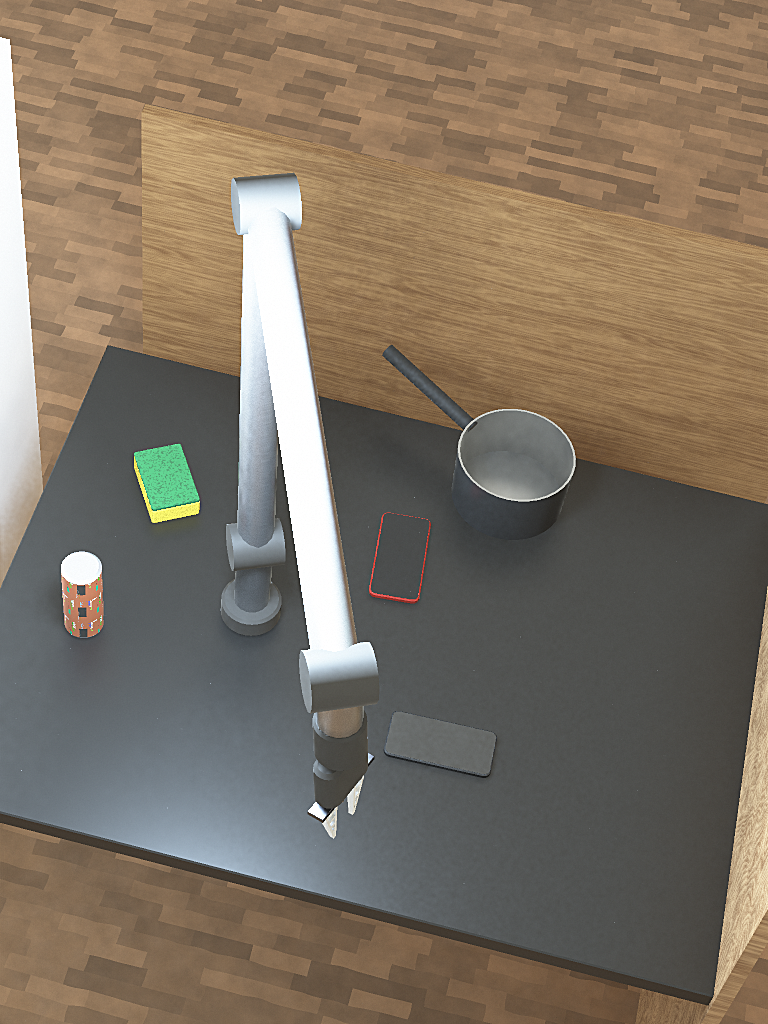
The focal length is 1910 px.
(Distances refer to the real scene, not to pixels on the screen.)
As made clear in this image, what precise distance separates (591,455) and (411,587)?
609 mm

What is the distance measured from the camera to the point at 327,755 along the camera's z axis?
1.961 m

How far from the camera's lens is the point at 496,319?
9.749 feet

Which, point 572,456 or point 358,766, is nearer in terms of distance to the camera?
point 358,766

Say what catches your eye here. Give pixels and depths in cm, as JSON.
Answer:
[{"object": "sponge", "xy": [166, 483], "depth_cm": 271.5}, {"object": "can", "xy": [82, 594], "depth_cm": 249.9}]

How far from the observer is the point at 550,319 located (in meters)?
2.944

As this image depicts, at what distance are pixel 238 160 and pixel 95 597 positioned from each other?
0.729 meters

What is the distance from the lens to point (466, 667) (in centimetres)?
261.6

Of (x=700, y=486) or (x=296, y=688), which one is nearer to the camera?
(x=296, y=688)

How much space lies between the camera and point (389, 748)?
8.261 ft

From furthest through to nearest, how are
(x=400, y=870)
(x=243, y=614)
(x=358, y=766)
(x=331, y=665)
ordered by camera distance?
(x=243, y=614) > (x=400, y=870) > (x=358, y=766) > (x=331, y=665)

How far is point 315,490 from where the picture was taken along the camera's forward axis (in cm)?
195.6

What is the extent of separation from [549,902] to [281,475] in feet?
2.468

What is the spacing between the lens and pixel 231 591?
2.613 metres

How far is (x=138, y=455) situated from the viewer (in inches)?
107.89

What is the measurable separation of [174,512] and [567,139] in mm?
1914

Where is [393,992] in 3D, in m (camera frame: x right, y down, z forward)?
(0.015, 0.759, 3.019)

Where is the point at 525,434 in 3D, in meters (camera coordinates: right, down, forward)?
(0.208, -0.114, 2.816)
